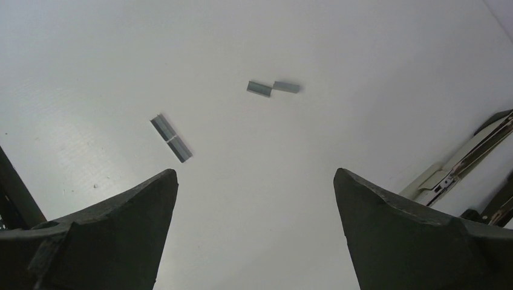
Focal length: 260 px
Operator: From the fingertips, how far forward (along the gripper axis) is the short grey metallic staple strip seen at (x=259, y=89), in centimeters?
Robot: Around 20.5 cm to go.
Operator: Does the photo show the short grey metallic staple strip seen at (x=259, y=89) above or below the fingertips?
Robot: The short grey metallic staple strip seen at (x=259, y=89) appears above the fingertips in the photo.
